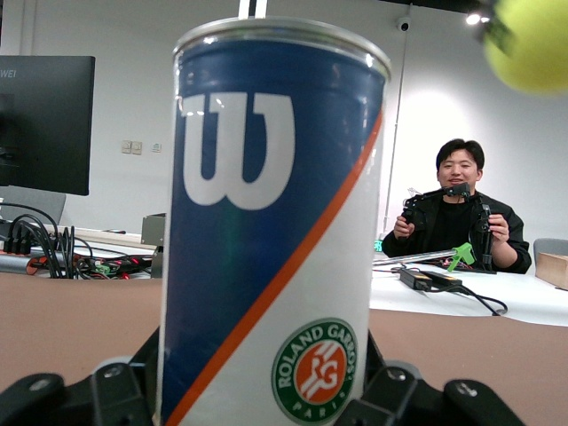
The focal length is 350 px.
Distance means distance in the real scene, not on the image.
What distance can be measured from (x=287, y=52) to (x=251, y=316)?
0.228ft

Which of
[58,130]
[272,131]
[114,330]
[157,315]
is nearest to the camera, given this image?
[272,131]

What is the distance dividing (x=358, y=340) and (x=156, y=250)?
0.59 metres

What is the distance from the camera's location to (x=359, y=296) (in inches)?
4.14

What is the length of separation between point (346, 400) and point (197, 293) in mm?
56

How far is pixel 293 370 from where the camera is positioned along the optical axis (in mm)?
95

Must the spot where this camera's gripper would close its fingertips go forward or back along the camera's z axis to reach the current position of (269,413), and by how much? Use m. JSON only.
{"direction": "back", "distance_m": 0.070}

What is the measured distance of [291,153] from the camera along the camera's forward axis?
0.09 m

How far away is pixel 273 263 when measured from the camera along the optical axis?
0.300 feet

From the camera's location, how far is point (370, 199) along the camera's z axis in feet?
0.34

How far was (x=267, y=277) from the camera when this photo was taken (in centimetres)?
9.2

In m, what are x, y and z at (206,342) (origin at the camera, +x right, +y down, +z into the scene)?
(-0.022, 0.035, 0.096)

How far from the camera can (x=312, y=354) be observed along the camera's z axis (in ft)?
0.32

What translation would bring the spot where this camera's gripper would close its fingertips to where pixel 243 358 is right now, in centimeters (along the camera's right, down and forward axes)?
(-0.1, -2.4, -7.1)

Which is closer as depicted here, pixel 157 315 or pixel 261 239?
pixel 261 239

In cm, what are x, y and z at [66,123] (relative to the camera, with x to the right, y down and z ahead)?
(-50.8, -21.5, 78.5)

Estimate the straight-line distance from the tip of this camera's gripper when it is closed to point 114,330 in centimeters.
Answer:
29.2

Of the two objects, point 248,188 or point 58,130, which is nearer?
point 248,188

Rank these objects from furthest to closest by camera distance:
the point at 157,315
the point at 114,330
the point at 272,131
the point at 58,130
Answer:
the point at 58,130 > the point at 157,315 > the point at 114,330 > the point at 272,131

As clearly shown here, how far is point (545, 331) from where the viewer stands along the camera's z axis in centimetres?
56.2

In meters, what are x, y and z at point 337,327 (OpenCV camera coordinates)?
(0.015, 0.032, 0.100)

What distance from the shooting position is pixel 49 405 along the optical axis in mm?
98

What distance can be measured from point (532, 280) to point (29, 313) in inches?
55.70

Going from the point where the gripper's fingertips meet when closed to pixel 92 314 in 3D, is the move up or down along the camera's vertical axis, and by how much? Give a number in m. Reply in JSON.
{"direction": "down", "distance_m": 0.058}

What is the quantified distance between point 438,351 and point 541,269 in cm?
109.8

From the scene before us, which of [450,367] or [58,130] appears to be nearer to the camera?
[450,367]

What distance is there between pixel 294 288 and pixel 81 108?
34.25 inches
